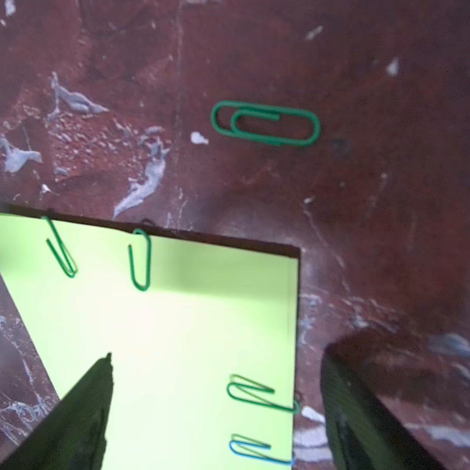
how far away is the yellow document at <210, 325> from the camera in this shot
Around 11.0 centimeters
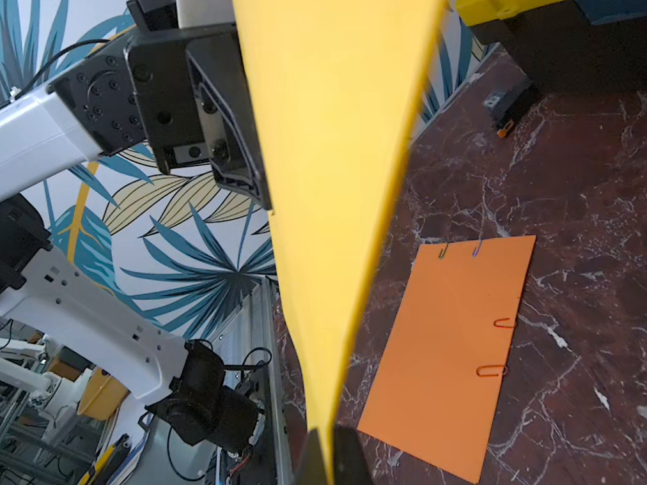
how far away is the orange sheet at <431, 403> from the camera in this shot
Around 39.8 centimeters
